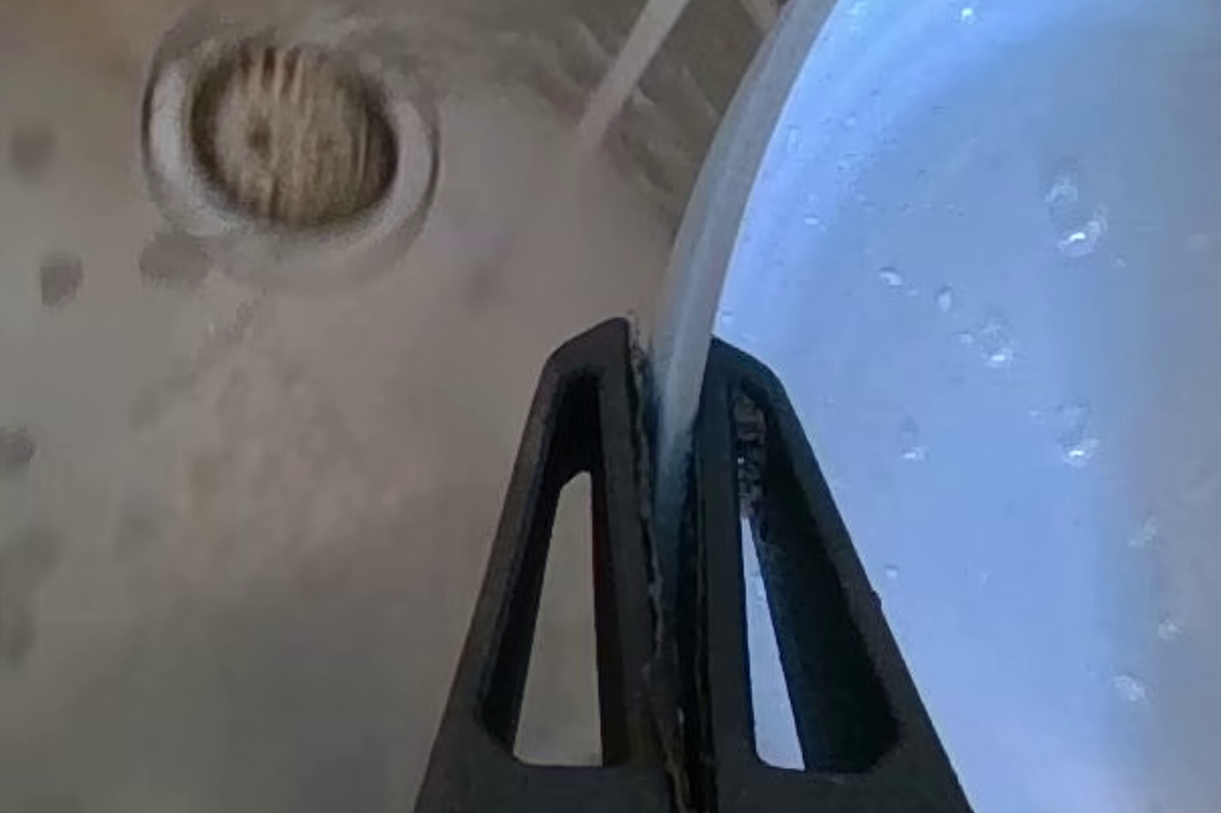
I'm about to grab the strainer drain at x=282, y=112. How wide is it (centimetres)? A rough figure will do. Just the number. 11
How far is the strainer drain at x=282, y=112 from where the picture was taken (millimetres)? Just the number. 507
